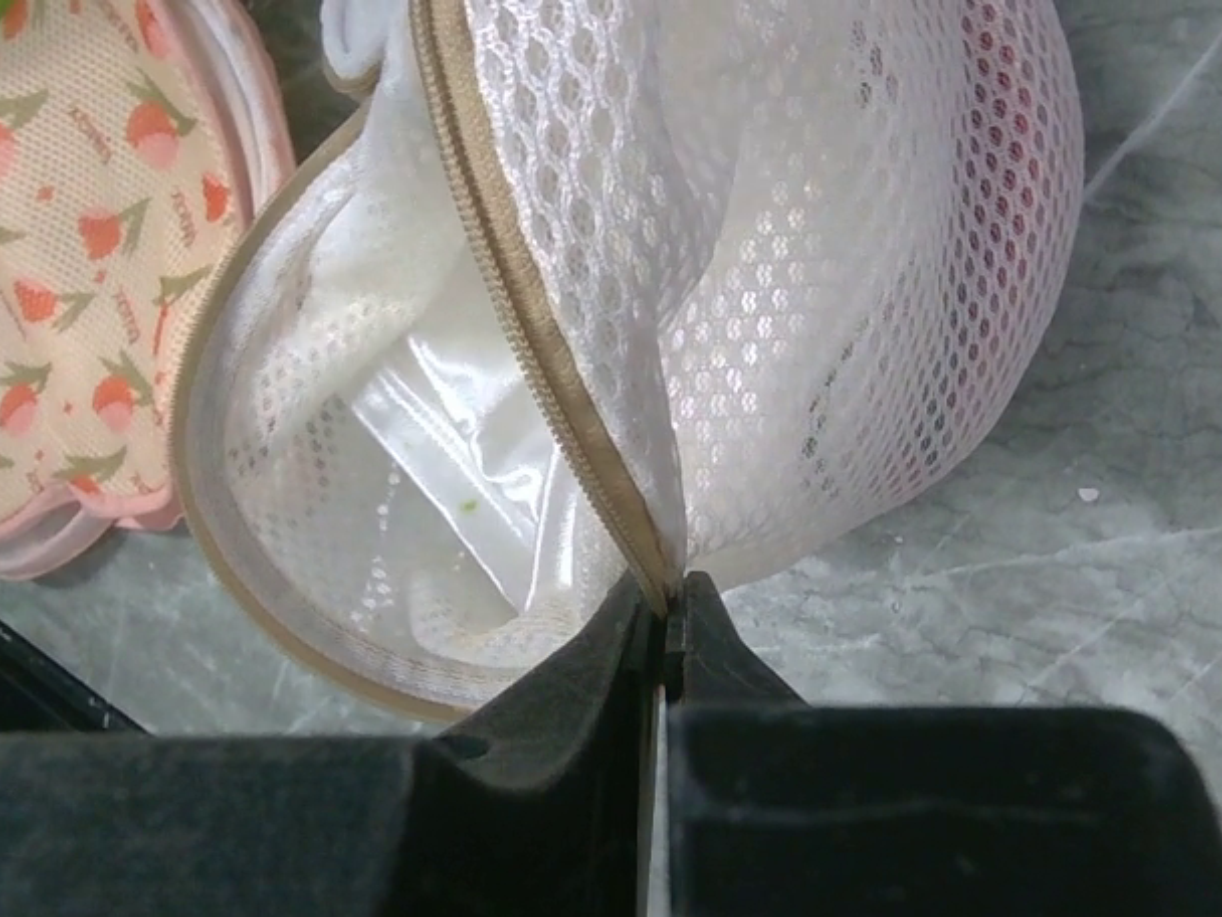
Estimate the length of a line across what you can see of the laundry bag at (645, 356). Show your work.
Real size ≈ 17.8 cm
Opposite edges: (187, 356), (1028, 356)
Size in pixels = 1028 - 187 = 841 px
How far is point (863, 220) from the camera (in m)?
0.13
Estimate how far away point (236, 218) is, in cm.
27.9
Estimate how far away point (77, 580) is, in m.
0.40
